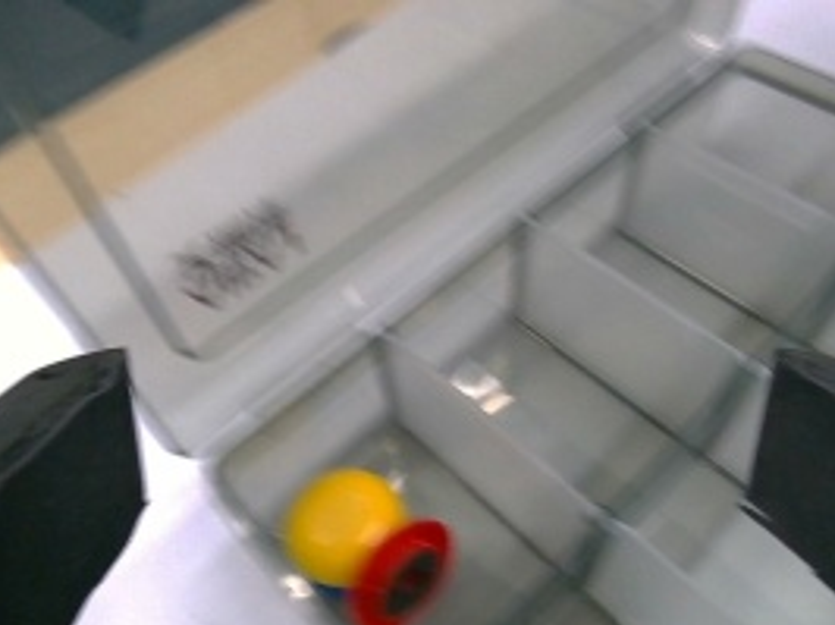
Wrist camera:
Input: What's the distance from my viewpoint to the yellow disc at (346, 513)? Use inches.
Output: 6.1
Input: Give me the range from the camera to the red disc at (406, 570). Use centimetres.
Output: 14.4
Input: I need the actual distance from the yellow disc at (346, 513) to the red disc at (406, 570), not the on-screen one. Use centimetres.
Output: 2.0
